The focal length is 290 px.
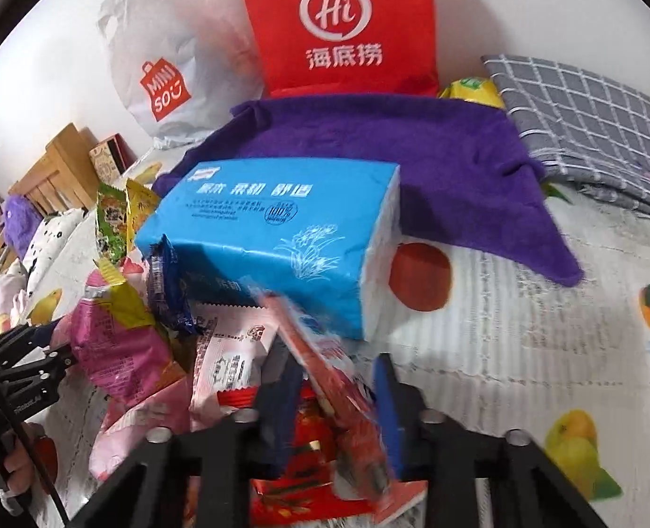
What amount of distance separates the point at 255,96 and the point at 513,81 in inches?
14.02

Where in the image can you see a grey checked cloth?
[592, 132]

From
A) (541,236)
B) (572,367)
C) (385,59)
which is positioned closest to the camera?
(572,367)

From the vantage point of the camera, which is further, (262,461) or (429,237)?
(429,237)

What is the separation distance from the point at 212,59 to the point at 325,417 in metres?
0.43

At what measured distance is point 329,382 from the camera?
0.10m

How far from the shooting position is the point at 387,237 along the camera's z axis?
152 millimetres

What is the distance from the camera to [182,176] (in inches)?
10.32

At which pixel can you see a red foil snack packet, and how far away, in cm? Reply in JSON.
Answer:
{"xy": [333, 391], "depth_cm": 9.6}

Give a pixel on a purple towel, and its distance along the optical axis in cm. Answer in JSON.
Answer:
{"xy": [428, 156], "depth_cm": 25.1}

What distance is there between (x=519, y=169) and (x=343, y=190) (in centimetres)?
16.1

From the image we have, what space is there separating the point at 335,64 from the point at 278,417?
37.1cm

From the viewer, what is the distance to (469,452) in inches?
2.21

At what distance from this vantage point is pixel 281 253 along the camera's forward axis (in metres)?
0.12

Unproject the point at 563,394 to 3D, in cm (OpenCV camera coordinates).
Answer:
(12.8, 6.7, 10.5)

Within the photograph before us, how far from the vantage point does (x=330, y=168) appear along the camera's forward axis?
0.16m

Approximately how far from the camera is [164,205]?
0.566 ft

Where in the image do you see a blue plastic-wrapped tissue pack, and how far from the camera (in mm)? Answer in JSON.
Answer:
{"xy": [277, 231], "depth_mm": 131}

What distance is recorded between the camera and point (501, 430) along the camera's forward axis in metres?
0.10

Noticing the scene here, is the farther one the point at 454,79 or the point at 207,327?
the point at 454,79

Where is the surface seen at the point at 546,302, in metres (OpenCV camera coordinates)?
(0.139, 0.021, 0.142)
